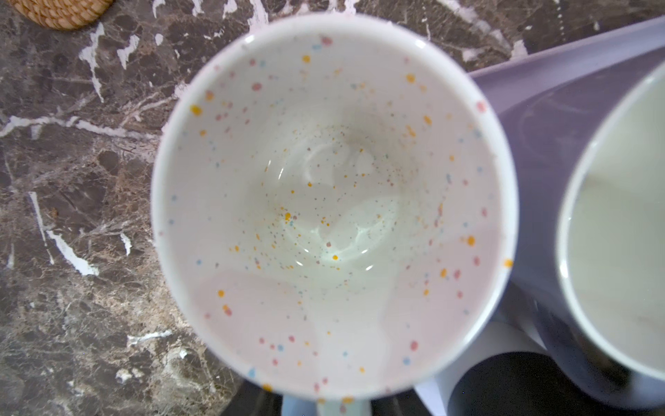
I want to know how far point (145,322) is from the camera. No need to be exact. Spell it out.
one hundred ninety millimetres
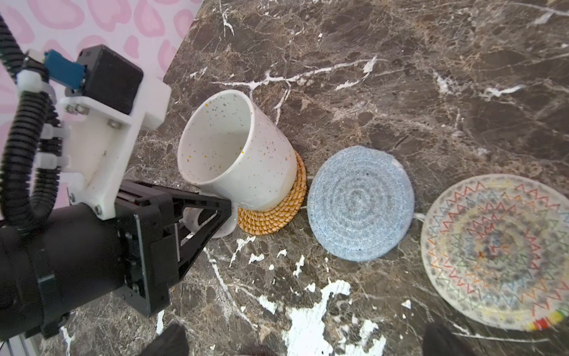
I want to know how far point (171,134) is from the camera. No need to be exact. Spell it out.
four hundred seventy-six millimetres
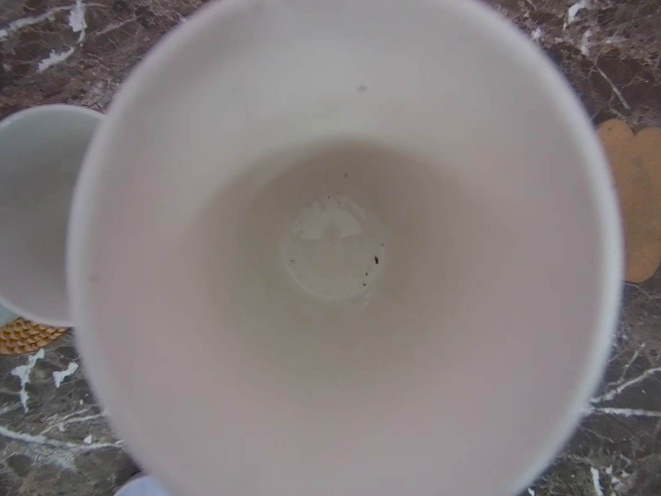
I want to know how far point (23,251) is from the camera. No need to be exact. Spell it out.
one hundred twenty-seven millimetres
